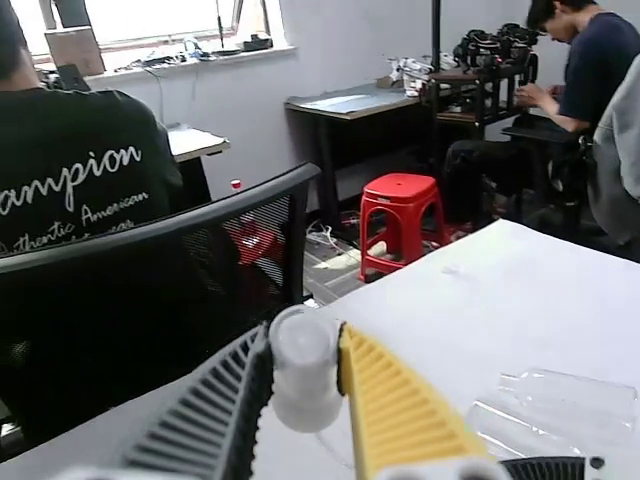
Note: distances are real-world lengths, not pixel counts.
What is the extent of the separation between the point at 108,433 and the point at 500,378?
415 mm

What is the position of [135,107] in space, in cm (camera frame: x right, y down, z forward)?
(-36.8, -26.3, 89.4)

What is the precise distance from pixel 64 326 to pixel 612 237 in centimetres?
184.4

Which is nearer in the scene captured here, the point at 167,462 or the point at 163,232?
the point at 167,462

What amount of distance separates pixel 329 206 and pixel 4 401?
210.1cm

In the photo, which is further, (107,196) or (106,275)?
(107,196)

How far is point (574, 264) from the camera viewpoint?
64.5 cm

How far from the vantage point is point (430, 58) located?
2.39 meters

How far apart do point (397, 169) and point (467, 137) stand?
2.022ft

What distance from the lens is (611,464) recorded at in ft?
1.22

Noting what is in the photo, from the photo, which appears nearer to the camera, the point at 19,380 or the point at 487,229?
the point at 19,380

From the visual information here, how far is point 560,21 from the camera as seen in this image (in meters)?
1.69

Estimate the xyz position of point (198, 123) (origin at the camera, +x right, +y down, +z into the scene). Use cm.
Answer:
(-65.9, -62.6, 241.5)

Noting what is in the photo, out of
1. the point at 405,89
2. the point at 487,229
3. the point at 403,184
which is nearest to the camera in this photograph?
the point at 487,229

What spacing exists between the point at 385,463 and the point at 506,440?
1.279 feet

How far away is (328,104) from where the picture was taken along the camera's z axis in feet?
7.61

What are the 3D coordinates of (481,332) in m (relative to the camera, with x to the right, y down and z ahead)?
(0.191, 0.110, 0.539)

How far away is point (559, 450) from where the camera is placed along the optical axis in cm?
39.0

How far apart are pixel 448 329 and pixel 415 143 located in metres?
2.23

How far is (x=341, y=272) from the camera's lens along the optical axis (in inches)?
85.62

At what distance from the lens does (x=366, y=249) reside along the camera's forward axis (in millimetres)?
2090

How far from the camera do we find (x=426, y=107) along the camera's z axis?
7.650 ft

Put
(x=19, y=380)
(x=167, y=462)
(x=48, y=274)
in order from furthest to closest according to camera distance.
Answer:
(x=19, y=380) → (x=48, y=274) → (x=167, y=462)
